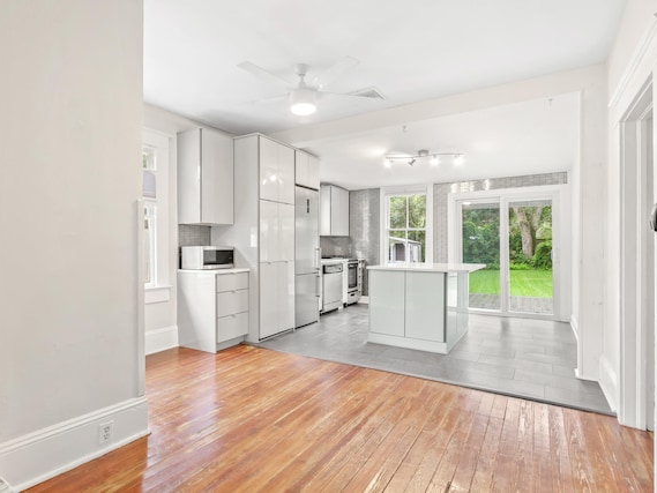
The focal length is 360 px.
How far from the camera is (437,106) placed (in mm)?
3822

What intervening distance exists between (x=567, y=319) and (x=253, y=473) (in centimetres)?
580

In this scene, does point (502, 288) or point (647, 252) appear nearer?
point (647, 252)

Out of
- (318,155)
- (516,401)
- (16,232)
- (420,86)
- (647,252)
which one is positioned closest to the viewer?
(16,232)

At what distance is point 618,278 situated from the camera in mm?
2435

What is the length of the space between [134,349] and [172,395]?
0.83m

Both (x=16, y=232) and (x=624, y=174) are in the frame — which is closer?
(x=16, y=232)

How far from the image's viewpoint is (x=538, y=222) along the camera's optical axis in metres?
6.15

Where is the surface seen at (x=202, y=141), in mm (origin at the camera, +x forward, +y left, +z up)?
(4203, 1470, 1229)

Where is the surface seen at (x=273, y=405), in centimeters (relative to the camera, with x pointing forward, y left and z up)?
(270, 42, -120)

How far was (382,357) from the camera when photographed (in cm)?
383

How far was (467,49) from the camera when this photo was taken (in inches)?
113

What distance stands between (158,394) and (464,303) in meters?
3.80

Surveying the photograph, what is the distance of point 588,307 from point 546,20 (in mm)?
2336

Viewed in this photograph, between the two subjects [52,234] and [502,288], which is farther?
[502,288]

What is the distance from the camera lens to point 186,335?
169 inches

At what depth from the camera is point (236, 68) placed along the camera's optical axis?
3209mm

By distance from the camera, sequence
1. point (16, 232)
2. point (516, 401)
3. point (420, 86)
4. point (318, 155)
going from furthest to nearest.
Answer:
point (318, 155), point (420, 86), point (516, 401), point (16, 232)

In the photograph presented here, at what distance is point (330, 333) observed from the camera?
4.95 metres

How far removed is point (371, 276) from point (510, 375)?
179 centimetres

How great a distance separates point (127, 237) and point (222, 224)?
2276 millimetres

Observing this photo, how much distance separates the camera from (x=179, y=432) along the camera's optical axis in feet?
7.59

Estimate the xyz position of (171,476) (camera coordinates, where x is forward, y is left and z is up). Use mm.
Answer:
(1874, 817, -1197)
